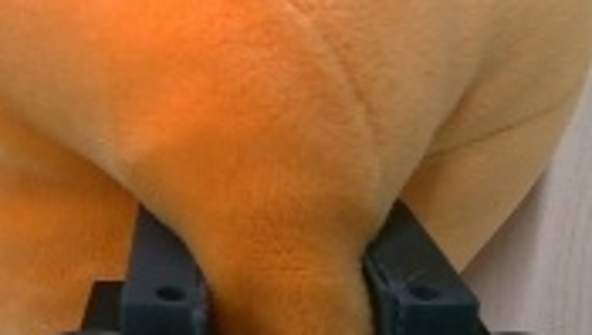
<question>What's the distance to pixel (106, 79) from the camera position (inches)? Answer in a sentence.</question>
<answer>Relative to the camera, pixel (106, 79) sits at a depth of 3.0in.</answer>
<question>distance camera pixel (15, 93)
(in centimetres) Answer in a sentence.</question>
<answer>The depth of pixel (15, 93) is 8.4cm.</answer>
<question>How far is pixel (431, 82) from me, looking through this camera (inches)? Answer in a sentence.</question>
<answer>Looking through the camera, pixel (431, 82) is about 3.3in away.</answer>
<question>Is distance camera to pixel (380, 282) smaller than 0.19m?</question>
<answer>yes</answer>
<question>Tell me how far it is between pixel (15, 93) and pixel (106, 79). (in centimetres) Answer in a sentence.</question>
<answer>As the crow flies, pixel (15, 93) to pixel (106, 79) is 1.5cm.</answer>
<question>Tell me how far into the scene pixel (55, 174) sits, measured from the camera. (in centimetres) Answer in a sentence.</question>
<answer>Along the camera's viewing axis, pixel (55, 174) is 9.3cm out.</answer>
